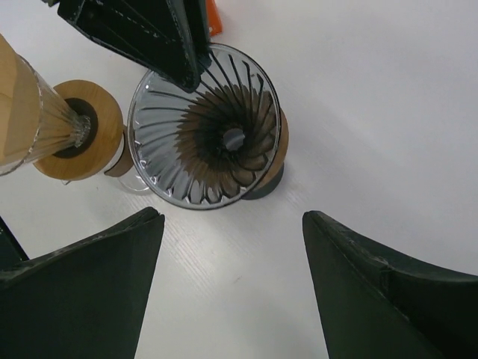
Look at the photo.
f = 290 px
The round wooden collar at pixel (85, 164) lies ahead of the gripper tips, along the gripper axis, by 10.1 centimeters.
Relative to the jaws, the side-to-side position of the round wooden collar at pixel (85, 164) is 13.9 centimeters left.
